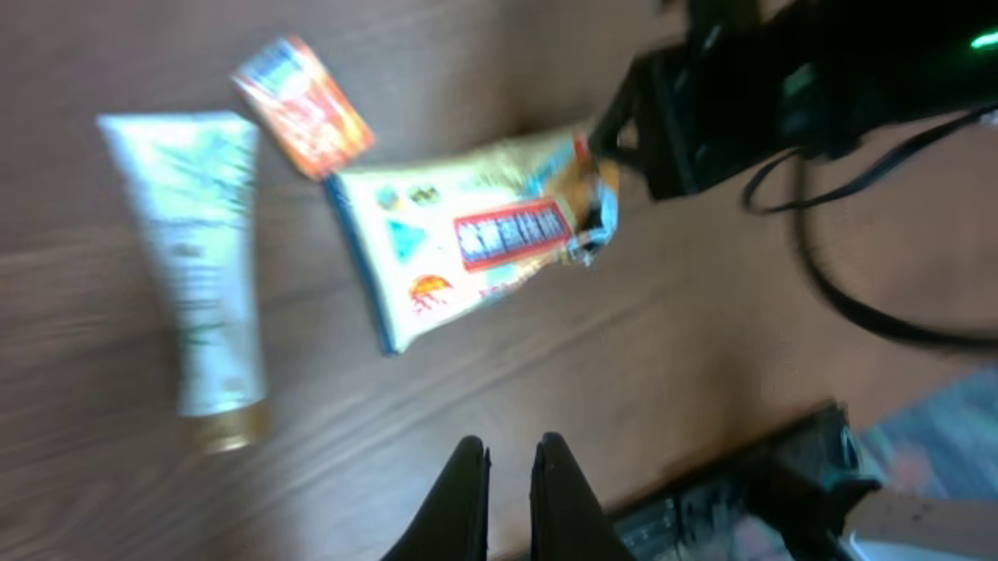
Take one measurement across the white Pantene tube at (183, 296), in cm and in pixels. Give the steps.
Actual size ≈ 19.0 cm
Edge pixels: (177, 114), (188, 417)
Apparent size = √((188 - 177)² + (417 - 114)²) = 303 px
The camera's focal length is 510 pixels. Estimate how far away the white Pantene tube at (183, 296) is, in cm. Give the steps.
Depth = focal length × actual size / apparent size = 510 × 19.0 / 303 = 32.0 cm
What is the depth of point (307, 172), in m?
0.339
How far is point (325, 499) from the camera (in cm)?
40.0
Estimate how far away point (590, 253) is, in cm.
41.4
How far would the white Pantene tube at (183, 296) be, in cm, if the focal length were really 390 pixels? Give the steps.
Depth = focal length × actual size / apparent size = 390 × 19.0 / 303 = 24.5 cm
